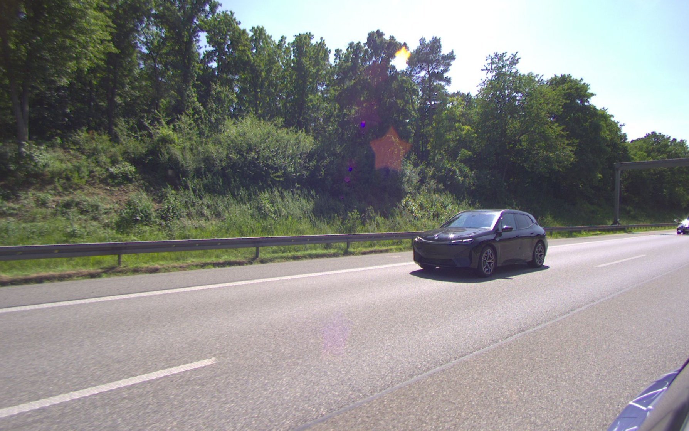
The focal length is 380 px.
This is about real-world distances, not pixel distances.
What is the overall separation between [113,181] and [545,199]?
43313 millimetres

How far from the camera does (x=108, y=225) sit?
1359cm

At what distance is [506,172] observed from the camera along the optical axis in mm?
39064

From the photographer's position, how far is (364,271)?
10.0 m

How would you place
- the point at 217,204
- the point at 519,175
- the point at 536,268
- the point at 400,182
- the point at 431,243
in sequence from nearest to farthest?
the point at 431,243, the point at 536,268, the point at 217,204, the point at 400,182, the point at 519,175

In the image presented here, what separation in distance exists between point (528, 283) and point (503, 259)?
1.50m

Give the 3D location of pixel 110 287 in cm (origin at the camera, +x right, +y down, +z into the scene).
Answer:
(-478, 142, 767)

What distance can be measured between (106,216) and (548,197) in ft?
151

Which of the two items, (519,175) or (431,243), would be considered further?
(519,175)

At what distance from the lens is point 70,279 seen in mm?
8747

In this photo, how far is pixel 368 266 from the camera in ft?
36.4

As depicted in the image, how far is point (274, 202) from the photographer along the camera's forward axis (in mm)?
18879

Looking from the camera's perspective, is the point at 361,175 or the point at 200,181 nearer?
the point at 200,181

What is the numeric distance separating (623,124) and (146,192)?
225 feet

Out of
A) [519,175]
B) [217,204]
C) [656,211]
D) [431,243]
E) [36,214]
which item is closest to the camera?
[431,243]

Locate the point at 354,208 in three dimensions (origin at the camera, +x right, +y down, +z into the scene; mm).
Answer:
(561, -362, 21627)

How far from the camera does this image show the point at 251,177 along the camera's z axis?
20.3 metres

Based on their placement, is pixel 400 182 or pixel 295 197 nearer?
pixel 295 197

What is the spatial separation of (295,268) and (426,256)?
3598mm

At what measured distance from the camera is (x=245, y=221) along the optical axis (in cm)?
1647

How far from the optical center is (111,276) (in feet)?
30.4

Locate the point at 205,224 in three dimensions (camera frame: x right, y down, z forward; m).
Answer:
(-5.63, 0.37, 15.39)

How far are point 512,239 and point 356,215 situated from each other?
10001 mm
